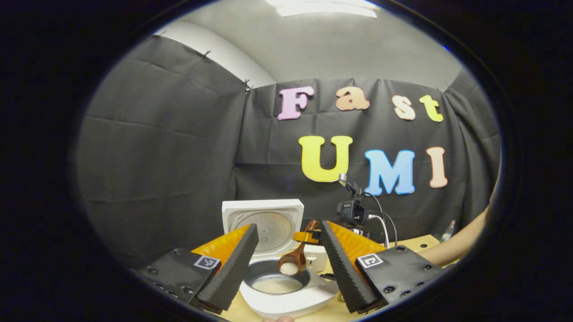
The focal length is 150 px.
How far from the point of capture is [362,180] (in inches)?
32.00

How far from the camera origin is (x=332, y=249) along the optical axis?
97 millimetres

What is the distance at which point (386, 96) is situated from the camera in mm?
818

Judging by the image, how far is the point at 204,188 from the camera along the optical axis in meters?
0.876

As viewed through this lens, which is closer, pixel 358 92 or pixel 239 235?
pixel 239 235

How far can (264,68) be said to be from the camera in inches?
96.85

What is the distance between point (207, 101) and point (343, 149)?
3.539 feet

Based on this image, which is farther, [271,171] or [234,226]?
[271,171]

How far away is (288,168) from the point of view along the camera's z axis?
3.297ft

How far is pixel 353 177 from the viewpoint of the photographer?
841mm

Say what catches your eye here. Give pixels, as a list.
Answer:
- white rice cooker (286, 304)
- inner pot (276, 284)
- stand (351, 210)
- wooden spoon (293, 261)

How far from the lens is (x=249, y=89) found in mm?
1304

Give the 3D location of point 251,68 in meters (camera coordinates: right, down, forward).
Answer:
(-0.662, -2.058, 2.120)

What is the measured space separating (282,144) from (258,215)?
74.8 cm

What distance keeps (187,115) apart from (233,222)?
86.0cm

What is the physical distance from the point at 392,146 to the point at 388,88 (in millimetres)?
609

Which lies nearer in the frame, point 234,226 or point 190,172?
point 234,226

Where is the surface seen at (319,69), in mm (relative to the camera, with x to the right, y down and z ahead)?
(683, -2176, 2315)
